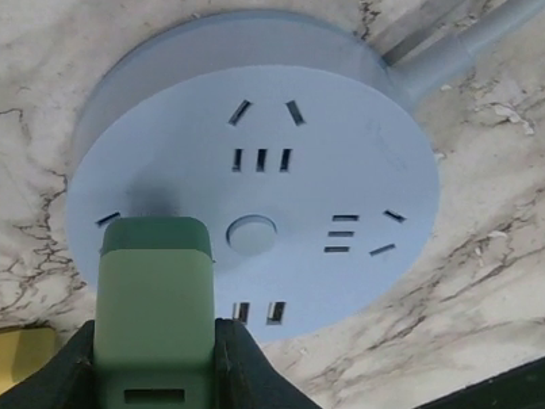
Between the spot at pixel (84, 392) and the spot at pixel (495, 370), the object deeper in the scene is the spot at pixel (495, 370).
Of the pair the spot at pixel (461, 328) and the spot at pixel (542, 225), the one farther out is the spot at pixel (461, 328).
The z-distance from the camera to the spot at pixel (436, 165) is 16.5 centimeters.
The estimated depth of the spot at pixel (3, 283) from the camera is 21.1 centimeters.
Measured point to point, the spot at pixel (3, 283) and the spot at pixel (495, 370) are 23.4 centimeters apart.
